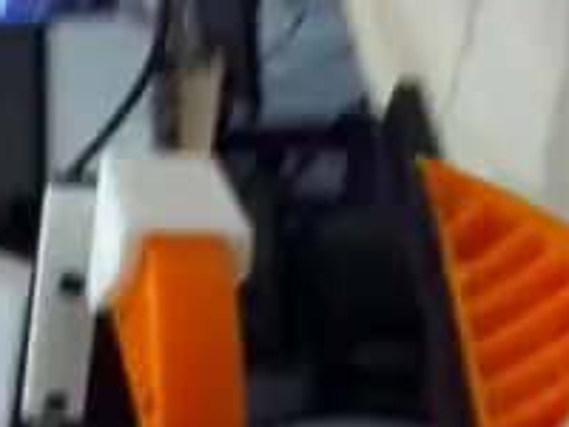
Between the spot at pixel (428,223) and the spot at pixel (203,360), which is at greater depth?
the spot at pixel (203,360)
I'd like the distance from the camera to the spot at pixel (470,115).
488 mm
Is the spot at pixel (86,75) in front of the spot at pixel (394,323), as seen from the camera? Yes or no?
no
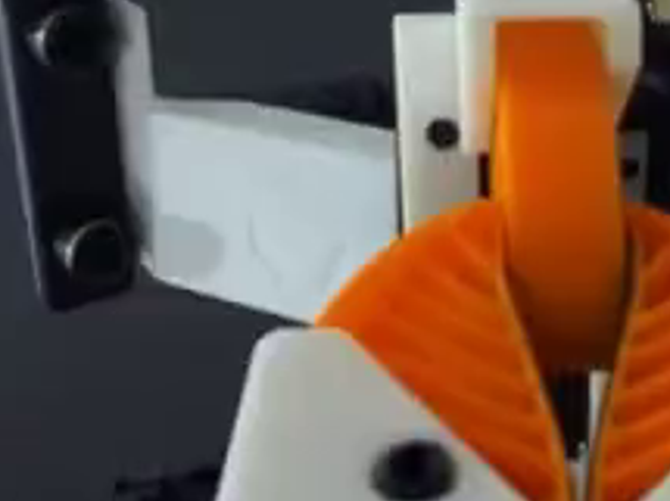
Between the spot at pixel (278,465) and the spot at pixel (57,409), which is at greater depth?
the spot at pixel (57,409)
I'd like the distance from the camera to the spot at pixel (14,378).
2856 mm
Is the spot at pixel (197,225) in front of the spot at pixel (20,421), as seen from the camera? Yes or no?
yes
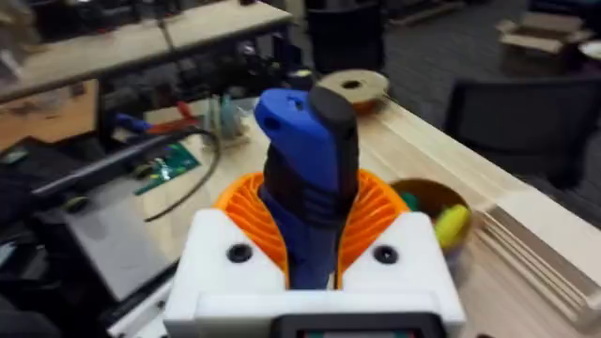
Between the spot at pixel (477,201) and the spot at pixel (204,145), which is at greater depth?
the spot at pixel (204,145)
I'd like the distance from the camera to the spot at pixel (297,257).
181 mm
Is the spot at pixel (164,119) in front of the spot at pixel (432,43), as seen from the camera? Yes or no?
yes
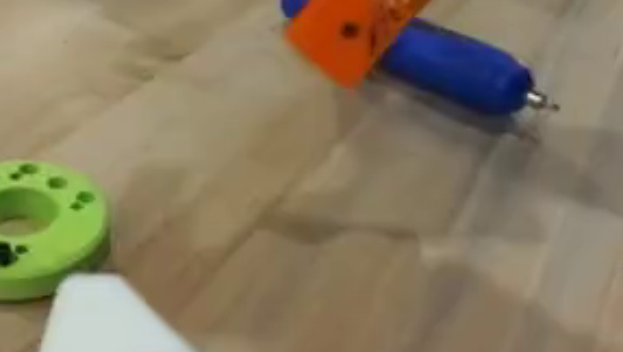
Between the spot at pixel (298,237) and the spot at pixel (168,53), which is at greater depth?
the spot at pixel (168,53)
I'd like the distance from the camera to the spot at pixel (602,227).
492 mm
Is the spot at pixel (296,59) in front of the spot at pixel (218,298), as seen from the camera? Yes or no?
no
